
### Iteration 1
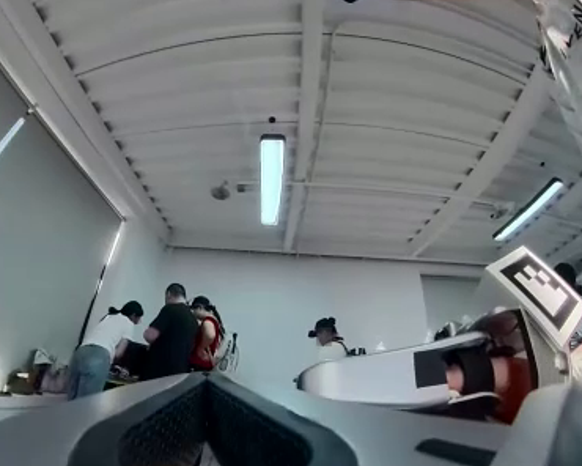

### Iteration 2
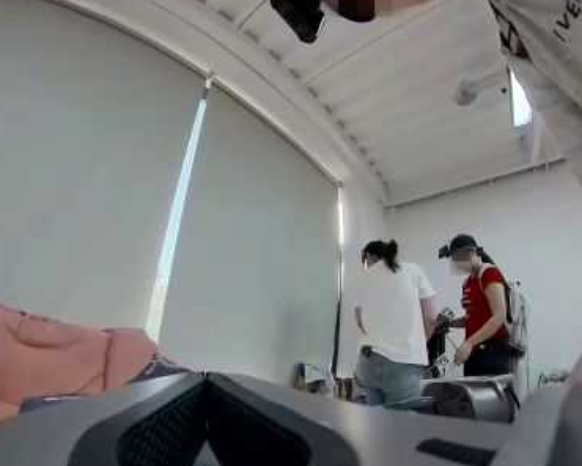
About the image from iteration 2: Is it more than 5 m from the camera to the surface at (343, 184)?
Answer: Nope
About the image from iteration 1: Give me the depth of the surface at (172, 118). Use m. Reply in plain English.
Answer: Roughly 1.82 m from the viewpoint.
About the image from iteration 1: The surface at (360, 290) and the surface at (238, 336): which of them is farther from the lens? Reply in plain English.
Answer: Farther: the surface at (360, 290)
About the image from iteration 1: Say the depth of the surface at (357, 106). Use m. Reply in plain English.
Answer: Close to 1.90 m.
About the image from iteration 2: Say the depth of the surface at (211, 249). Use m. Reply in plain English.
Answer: 1.11 m, roughly.
